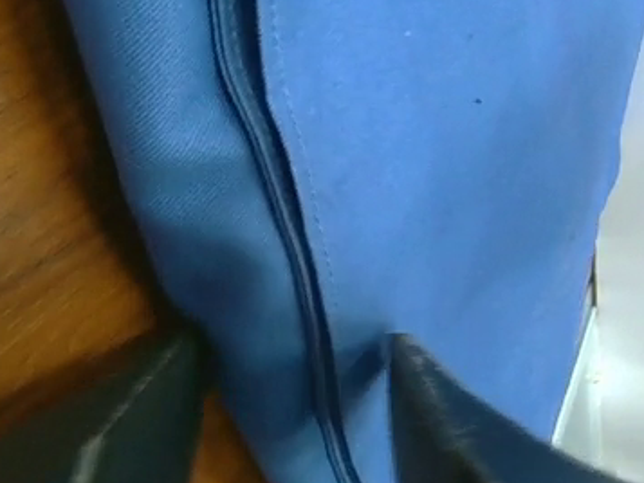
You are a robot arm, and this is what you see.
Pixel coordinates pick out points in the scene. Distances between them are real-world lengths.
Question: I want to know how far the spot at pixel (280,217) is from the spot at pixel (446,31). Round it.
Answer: about 6 cm

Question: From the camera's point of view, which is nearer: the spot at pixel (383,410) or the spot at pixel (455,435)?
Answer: the spot at pixel (455,435)

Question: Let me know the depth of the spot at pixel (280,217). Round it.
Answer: about 12 cm

